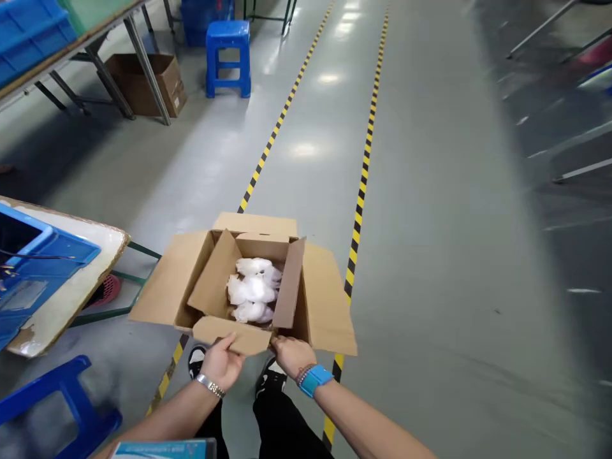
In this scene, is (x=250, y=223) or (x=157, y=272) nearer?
(x=157, y=272)

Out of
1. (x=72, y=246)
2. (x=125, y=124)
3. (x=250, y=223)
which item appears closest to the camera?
(x=72, y=246)

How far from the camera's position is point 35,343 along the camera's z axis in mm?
249

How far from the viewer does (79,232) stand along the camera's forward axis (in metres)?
0.367

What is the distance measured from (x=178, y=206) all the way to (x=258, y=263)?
2.615ft

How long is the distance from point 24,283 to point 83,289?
0.114m

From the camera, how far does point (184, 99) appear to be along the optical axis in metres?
1.411

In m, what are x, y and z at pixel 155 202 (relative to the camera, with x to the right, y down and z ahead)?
(-0.929, -0.240, 1.053)

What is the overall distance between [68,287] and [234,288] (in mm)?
437

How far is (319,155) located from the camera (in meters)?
1.543

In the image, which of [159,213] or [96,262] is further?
[159,213]

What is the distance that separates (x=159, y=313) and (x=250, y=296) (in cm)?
27.4

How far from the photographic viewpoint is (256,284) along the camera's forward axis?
1.988ft

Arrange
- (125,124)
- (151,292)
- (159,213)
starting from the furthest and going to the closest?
(125,124), (159,213), (151,292)

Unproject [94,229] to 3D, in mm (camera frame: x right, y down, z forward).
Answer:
(-554, -1, 383)

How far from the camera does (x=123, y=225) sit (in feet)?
2.996

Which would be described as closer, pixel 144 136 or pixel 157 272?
pixel 157 272

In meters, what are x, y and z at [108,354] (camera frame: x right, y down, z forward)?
(-0.891, 0.805, 0.685)

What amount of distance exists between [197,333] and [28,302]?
1.273 feet

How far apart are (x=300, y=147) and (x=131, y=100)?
1.431m

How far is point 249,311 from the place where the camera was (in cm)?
57.3

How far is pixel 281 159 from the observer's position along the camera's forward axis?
1.439 metres

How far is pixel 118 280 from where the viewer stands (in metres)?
0.808
